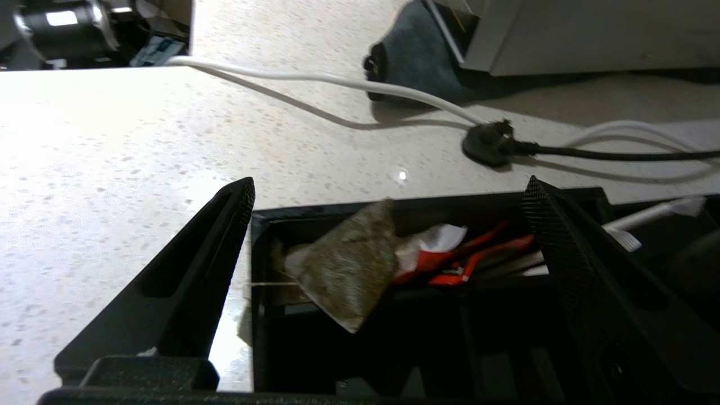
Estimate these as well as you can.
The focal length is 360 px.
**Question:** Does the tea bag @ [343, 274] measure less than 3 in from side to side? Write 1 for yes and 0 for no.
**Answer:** 1

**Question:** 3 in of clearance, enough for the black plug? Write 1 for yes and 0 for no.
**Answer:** 1

